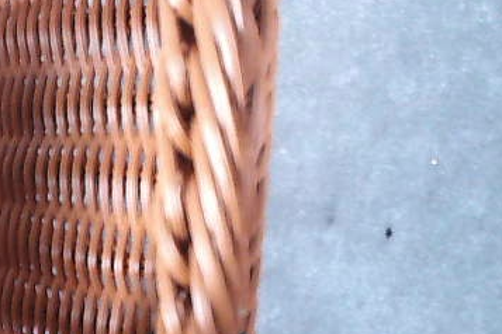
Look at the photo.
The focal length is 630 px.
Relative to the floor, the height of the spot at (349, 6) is 0.0 centimetres.
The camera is 25.7 centimetres above the floor.
